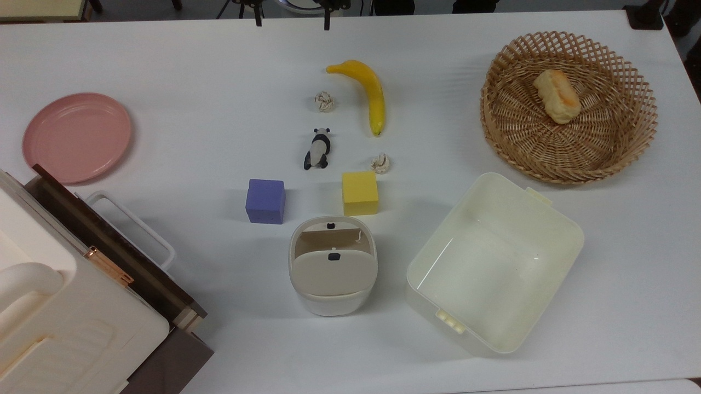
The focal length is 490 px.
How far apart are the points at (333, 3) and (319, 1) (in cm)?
2.5
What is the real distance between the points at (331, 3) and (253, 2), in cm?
10.0
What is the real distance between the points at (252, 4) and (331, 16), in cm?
10.4
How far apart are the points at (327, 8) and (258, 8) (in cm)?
9.2
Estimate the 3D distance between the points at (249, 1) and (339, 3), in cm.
11.5
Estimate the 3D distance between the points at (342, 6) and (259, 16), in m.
0.114
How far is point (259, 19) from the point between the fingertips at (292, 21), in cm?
4.7
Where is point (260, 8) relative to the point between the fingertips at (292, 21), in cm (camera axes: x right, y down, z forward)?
-4.1, -1.1, -1.9
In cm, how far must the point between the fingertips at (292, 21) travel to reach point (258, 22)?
4.7
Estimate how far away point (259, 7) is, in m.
0.652
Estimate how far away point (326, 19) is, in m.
0.657
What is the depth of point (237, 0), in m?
0.624
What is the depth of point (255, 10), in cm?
64.5
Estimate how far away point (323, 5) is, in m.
0.633
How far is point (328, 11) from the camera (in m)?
0.641
